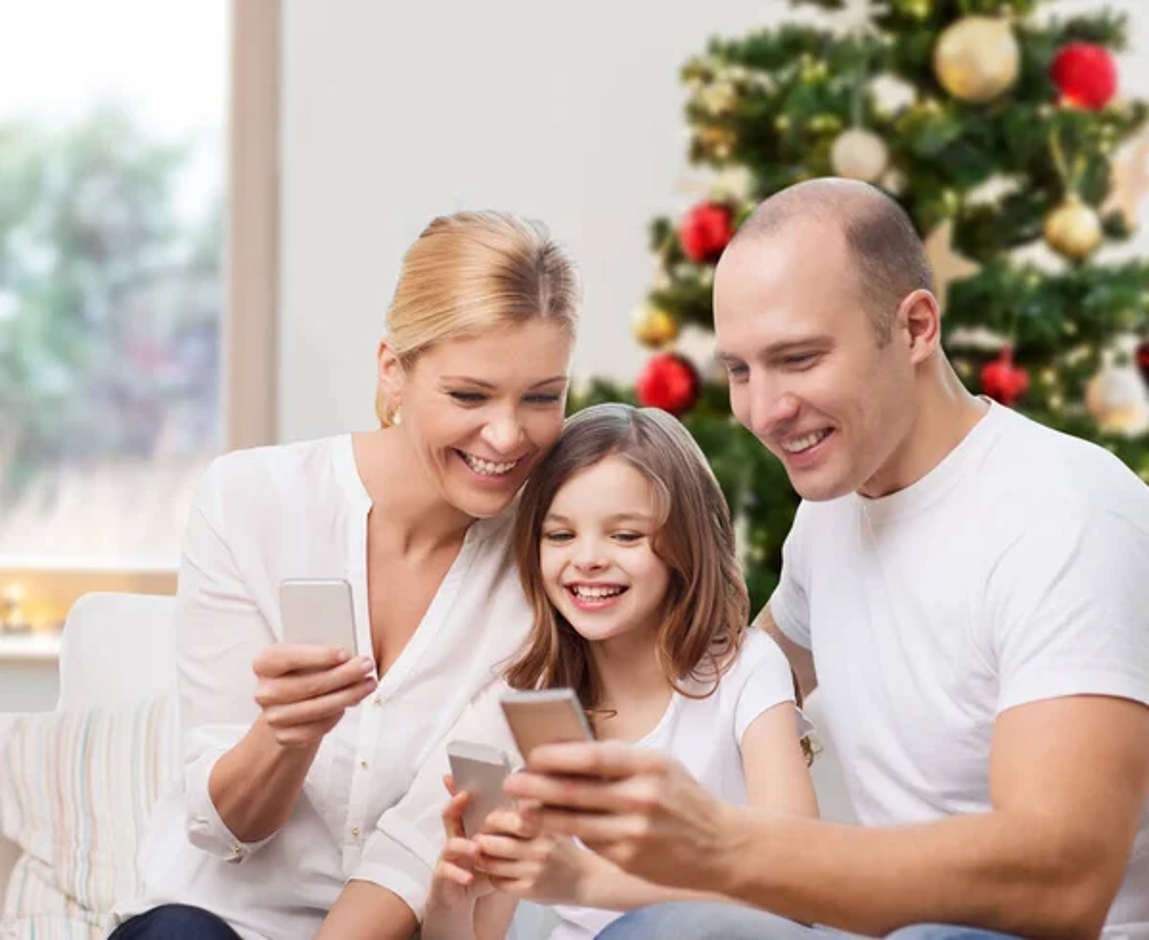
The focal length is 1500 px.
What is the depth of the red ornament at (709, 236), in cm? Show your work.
Edges: (706, 201), (706, 264)
Physical size ≈ 13.7 cm
Apparent size = 264 − 201 = 63 px
Distance from the camera = focal length × physical size ÷ apparent size = 1500 × 13.7 ÷ 63 = 326.2 cm
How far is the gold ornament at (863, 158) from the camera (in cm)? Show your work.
Edges: (829, 154), (888, 154)
Physical size ≈ 12.2 cm
Apparent size = 888 − 829 = 59 px
Distance from the camera = focal length × physical size ÷ apparent size = 1500 × 12.2 ÷ 59 = 310.2 cm
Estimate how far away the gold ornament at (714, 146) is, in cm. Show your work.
Edges: (693, 137), (732, 149)
Physical size ≈ 9.0 cm
Apparent size = √((732 − 693)² + (149 − 137)²) = 41 px
Distance from the camera = focal length × physical size ÷ apparent size = 1500 × 9.0 ÷ 41 = 329.3 cm
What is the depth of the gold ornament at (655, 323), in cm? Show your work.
Edges: (632, 326), (679, 326)
Physical size ≈ 10.4 cm
Apparent size = 679 − 632 = 47 px
Distance from the camera = focal length × physical size ÷ apparent size = 1500 × 10.4 ÷ 47 = 331.9 cm
